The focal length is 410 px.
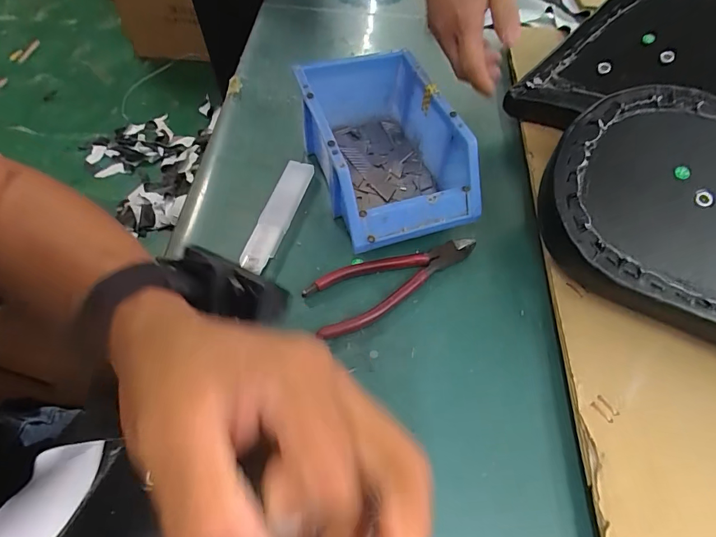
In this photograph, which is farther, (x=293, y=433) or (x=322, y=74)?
(x=322, y=74)

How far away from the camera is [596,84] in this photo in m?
0.40

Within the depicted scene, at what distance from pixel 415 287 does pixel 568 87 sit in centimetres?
26.1

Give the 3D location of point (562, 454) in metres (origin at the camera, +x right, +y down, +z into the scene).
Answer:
(0.135, 0.122, 0.268)

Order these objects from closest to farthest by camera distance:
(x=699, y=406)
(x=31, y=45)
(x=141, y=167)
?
(x=699, y=406)
(x=141, y=167)
(x=31, y=45)

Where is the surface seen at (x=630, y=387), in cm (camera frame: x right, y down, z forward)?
(19.3, 8.4, 28.8)

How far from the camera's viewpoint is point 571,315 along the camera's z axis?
32.0 cm

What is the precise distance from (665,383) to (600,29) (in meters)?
0.34

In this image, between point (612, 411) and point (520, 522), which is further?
point (612, 411)

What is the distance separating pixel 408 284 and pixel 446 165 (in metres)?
0.12

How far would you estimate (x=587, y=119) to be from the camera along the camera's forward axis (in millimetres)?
316

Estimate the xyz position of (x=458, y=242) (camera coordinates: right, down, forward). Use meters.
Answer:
(0.089, -0.023, 0.359)

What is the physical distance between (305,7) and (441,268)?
437 mm

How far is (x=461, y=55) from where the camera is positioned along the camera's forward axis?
0.39 metres

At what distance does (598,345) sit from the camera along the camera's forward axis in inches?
12.08

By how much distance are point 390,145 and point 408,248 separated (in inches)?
5.23

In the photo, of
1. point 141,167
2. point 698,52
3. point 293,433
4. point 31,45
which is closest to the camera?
point 293,433

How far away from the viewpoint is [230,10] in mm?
714

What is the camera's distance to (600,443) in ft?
0.86

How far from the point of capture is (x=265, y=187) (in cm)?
40.0

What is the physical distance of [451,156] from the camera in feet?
1.18

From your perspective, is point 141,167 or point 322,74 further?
point 141,167

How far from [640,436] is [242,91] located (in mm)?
490
